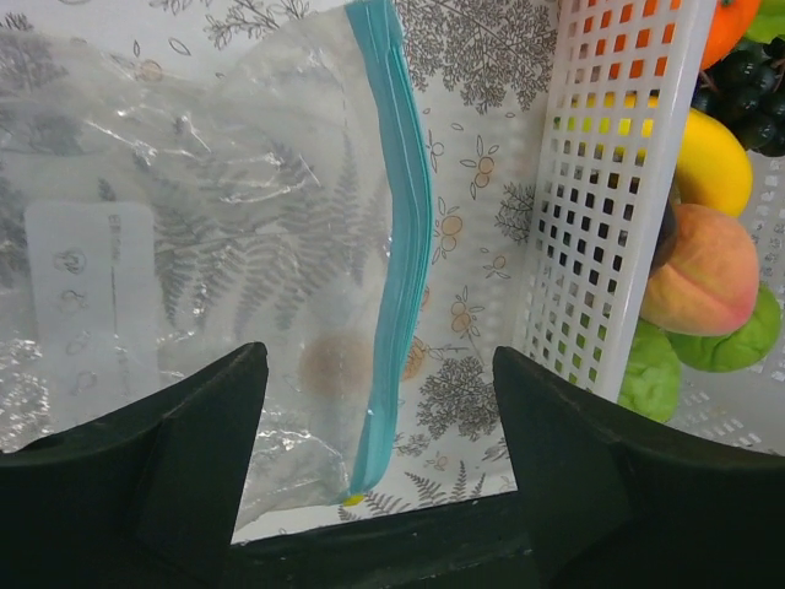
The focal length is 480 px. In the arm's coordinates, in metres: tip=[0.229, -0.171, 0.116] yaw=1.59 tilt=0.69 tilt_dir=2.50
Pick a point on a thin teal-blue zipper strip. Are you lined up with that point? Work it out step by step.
Thin teal-blue zipper strip: at (374, 21)
Where the gripper would land if lowered straight down: (288, 273)
Gap right in the picture ≈ 0.008 m
Gap up in the picture ≈ 0.096 m
Picture right, in the arm's axes = (cos(yaw), sin(yaw)) = (cos(1.59), sin(1.59)) = (-0.019, 1.000)
Picture up, in the arm's axes = (-sin(yaw), cos(yaw)) = (-1.000, -0.019)
Move = gap right * picture right + gap up * picture up = 0.008 * (-0.019, 1.000) + 0.096 * (-1.000, -0.019) = (-0.096, 0.006) m
Goal = tip + move = (0.229, -0.171) + (-0.096, 0.006) = (0.133, -0.165) m
Distance to move = sqrt((-0.096)^2 + 0.006^2) = 0.096 m
Lined up (within 0.02 m)? 0.096 >= 0.02, so no
